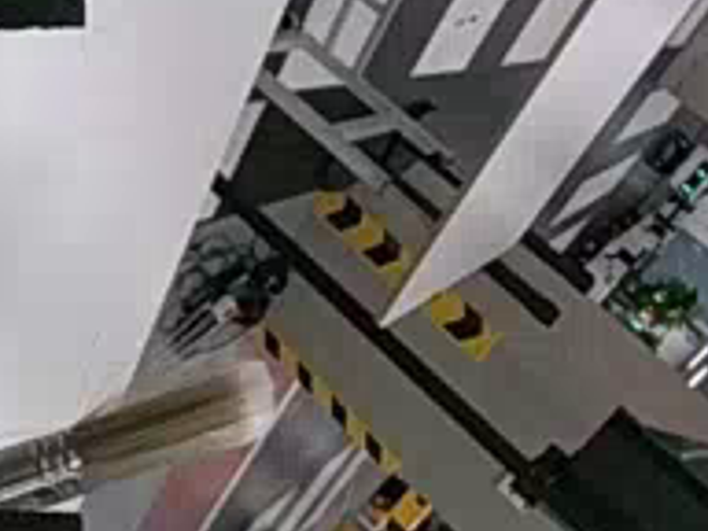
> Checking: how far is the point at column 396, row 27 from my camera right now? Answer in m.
approximately 2.38 m
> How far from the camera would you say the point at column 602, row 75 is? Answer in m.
approximately 1.34 m
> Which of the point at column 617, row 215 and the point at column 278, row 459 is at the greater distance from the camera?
the point at column 617, row 215
